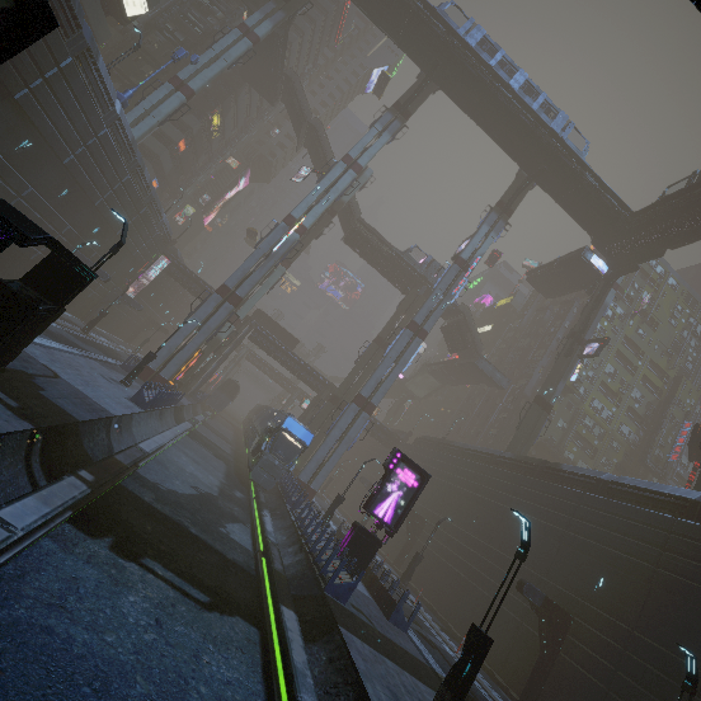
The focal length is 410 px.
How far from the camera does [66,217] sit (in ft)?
101

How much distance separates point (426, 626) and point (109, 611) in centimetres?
1883

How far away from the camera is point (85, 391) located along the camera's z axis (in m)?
17.4

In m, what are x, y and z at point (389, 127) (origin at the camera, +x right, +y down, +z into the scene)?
(4.13, -23.35, 41.37)

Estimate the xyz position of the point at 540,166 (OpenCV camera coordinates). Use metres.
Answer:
(20.61, -19.91, 42.25)

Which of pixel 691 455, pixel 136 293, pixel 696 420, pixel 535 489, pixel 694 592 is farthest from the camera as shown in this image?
pixel 696 420

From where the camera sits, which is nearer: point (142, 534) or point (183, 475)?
point (142, 534)

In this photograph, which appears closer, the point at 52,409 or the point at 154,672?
the point at 154,672

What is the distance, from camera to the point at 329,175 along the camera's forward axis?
39065mm

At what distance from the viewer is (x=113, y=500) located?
507 inches

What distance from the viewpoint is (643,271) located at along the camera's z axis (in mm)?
64215

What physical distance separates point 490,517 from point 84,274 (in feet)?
106

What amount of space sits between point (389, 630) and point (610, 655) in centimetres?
1193

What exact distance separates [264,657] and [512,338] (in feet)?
233

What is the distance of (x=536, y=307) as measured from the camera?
75411 mm

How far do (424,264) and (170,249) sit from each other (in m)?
34.9

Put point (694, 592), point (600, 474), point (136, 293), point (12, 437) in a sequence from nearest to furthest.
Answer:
1. point (12, 437)
2. point (694, 592)
3. point (600, 474)
4. point (136, 293)

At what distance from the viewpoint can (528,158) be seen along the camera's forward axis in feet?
139

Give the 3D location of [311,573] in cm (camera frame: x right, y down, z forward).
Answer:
(-149, 880, 1660)

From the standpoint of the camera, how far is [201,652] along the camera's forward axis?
9108 mm

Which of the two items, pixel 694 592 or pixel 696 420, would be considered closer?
pixel 694 592

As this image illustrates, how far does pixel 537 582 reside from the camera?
25.2m

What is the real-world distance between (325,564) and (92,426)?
9.98 m
